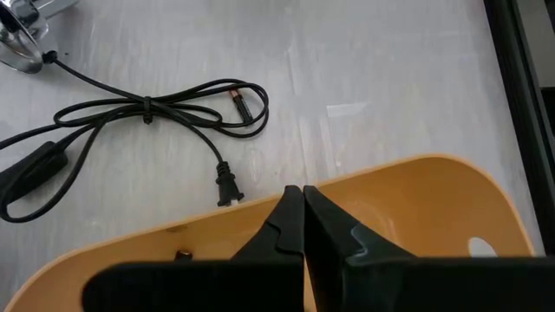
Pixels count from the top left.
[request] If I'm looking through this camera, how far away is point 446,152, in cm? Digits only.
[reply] 29.2
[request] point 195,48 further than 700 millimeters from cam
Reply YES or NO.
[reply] NO
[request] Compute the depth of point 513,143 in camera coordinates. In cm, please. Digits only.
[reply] 30.1
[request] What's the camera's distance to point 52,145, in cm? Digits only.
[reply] 24.6
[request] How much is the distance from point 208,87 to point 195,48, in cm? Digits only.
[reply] 4.8
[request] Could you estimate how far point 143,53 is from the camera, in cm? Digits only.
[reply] 28.2
